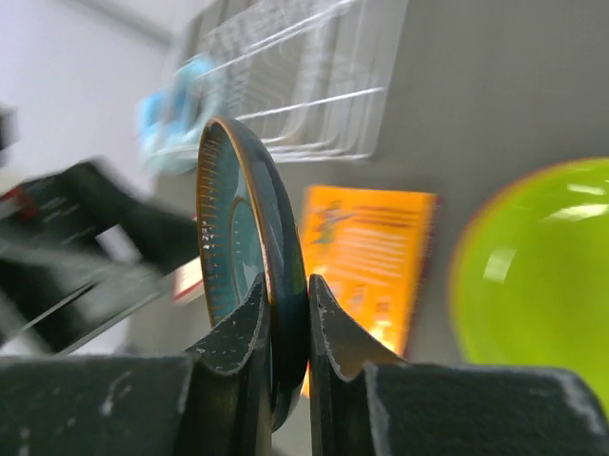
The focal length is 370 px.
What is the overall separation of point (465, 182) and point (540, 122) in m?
0.062

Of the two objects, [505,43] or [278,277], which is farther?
[505,43]

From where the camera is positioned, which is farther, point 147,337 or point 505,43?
point 147,337

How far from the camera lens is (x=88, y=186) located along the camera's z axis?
0.822 ft

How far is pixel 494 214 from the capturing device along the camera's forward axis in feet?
0.774

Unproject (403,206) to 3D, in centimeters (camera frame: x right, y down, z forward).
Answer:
(8.1, -2.0, 30.5)

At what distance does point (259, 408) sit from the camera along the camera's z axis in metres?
0.068

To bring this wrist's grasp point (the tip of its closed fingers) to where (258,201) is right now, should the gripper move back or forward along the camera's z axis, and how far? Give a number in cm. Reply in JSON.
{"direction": "back", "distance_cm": 3.5}

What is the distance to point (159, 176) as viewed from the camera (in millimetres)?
802

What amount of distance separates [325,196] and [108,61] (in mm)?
708

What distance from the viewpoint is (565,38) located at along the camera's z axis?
24.7cm

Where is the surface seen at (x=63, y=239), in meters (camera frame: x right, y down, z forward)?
(-0.138, 0.005, 0.212)

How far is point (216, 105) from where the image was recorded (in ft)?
1.868

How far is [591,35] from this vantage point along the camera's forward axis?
23.7cm

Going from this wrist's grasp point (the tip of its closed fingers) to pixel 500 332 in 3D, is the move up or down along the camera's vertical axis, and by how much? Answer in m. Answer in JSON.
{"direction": "down", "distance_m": 0.044}

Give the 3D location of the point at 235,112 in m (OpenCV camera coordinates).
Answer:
(-0.108, -0.186, 0.582)

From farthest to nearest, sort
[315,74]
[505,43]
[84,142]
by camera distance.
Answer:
[84,142], [315,74], [505,43]

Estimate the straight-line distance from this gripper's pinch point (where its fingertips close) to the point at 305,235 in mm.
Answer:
229

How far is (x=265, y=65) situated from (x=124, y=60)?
46.8 cm

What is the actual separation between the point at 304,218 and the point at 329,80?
0.529ft

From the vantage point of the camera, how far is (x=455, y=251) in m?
0.279

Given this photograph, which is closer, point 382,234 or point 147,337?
point 382,234

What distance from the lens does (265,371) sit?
8.0cm

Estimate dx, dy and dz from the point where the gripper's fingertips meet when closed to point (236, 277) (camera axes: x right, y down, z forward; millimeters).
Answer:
(-35, 7, 66)

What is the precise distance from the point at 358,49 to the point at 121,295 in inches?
13.47

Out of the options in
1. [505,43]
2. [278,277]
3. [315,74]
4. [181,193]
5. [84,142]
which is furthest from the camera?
[84,142]

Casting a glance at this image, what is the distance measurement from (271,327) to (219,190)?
0.119m
